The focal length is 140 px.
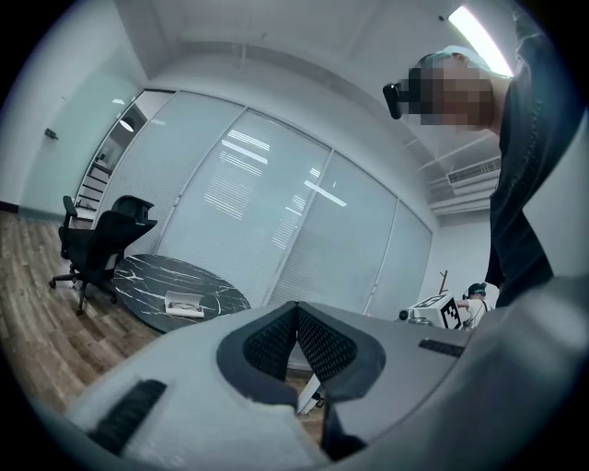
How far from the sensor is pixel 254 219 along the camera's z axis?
1.18m

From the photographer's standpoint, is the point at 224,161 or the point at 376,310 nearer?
the point at 224,161

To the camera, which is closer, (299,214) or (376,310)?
(299,214)

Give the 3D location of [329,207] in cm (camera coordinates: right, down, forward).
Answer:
(34.4, -27.1, 135.3)

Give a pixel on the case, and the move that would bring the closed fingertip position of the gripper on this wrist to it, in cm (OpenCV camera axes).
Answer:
(184, 305), offset (-48.0, 25.4, 35.6)

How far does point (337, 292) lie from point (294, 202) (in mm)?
988

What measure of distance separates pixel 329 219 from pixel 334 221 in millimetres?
54

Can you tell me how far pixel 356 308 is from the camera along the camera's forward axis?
1357 mm

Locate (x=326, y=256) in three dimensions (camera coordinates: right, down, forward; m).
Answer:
(0.304, 0.209, 1.308)

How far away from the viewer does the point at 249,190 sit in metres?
1.19

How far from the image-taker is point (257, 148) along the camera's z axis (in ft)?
4.04

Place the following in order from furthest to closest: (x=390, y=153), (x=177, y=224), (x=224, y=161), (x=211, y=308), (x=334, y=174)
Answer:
(x=390, y=153) → (x=334, y=174) → (x=224, y=161) → (x=177, y=224) → (x=211, y=308)

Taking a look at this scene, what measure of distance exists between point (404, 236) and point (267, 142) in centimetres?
204.9

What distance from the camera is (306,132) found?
1.35 m

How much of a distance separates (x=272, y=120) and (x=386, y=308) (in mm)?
2638

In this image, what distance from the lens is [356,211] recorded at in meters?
1.43

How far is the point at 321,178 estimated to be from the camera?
53.44 inches

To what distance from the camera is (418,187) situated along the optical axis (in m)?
1.76
